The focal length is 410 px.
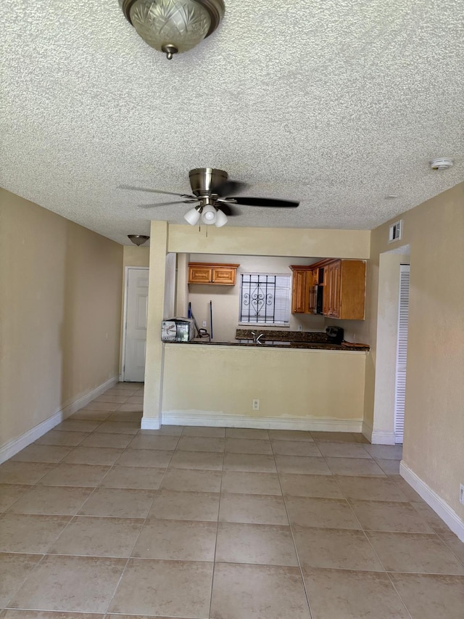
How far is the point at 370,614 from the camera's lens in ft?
6.49

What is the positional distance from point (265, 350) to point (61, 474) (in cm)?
253

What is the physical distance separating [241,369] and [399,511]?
2365 mm

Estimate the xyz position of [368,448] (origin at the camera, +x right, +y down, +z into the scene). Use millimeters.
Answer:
(1467, 1487, 4402)

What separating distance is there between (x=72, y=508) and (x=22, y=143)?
246 cm

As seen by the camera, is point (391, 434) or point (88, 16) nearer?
point (88, 16)

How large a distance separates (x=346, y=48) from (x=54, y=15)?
1.00 meters

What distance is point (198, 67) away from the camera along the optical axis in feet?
5.29

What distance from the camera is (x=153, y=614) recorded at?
1931 mm

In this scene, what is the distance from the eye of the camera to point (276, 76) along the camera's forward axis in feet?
5.47

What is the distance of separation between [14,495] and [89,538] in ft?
3.00

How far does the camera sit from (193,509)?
2.96m

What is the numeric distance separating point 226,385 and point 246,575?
2.78 meters

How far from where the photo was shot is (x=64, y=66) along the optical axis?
5.38 feet

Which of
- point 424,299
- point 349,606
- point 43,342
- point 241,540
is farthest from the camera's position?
point 43,342

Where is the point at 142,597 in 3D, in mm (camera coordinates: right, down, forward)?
(-445, 1431, 2039)

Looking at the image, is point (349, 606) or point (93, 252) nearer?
point (349, 606)

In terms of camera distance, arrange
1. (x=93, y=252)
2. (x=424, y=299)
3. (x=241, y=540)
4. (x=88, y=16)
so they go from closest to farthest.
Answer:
(x=88, y=16) → (x=241, y=540) → (x=424, y=299) → (x=93, y=252)

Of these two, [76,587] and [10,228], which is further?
[10,228]

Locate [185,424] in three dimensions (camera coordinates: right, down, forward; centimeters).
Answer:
(-56, 139, 496)

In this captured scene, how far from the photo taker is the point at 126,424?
4.95 m

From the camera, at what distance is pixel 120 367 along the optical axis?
24.0 ft

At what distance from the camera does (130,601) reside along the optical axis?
201 centimetres
